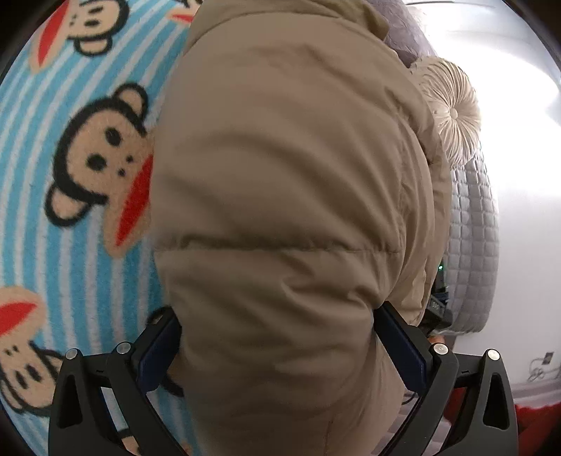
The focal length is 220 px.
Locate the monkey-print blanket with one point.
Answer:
[70,246]

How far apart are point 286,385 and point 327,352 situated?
0.076 ft

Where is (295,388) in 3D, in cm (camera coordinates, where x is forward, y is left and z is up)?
(7.3, -0.6, -6.7)

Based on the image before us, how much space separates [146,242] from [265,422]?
11.1 centimetres

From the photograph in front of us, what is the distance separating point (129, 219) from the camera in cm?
9.0

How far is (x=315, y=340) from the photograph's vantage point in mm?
73

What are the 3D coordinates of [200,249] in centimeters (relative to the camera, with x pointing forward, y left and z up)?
(7.4, 2.9, -0.7)

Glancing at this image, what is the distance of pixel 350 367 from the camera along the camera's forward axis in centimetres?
8.1

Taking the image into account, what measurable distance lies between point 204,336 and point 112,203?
7.7 centimetres

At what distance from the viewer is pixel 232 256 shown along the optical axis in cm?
7.2

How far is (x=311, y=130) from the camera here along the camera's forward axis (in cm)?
7.2

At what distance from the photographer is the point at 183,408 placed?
0.098 meters

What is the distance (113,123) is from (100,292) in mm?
85

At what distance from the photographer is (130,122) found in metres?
0.085

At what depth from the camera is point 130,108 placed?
83 millimetres
